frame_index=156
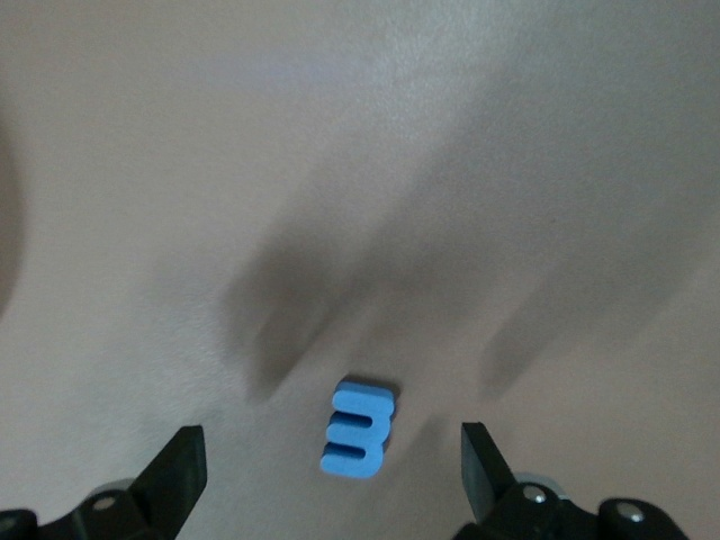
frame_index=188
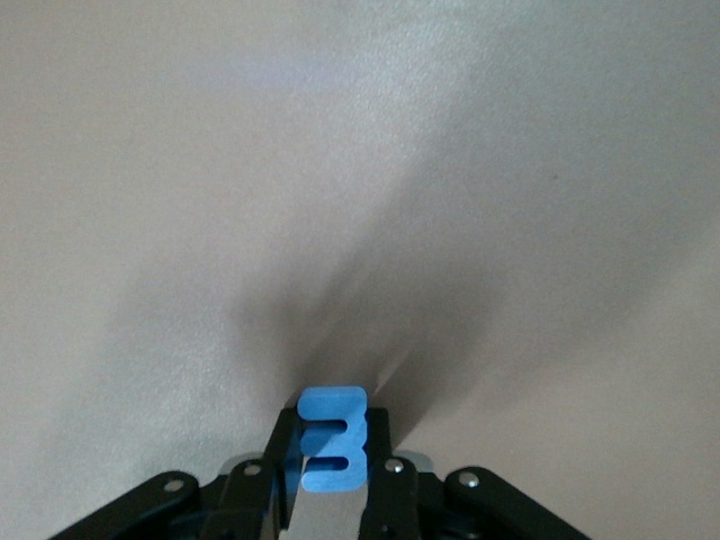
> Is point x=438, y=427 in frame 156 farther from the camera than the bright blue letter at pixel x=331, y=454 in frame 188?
Yes.
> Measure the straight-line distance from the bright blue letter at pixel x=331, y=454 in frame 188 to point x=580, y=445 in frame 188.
About 9.3 cm.
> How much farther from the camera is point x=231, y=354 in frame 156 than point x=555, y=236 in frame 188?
2.4 cm.
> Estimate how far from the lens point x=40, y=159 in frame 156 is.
About 16.0 cm.
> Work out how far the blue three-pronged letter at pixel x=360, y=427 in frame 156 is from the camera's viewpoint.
About 17.1 cm.
